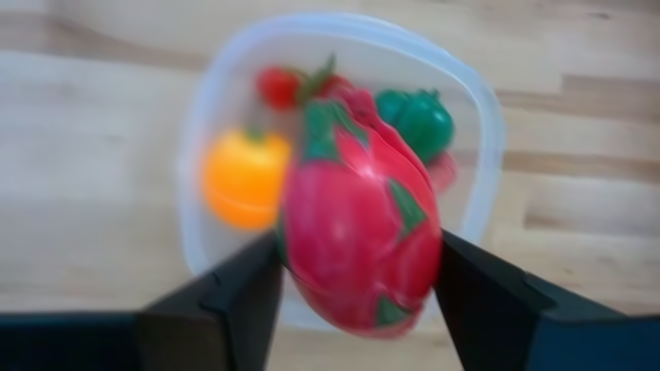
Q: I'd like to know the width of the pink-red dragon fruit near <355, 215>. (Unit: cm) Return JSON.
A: {"answer_cm": 4.4}
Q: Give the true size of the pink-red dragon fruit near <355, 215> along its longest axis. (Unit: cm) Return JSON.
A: {"answer_cm": 6.3}
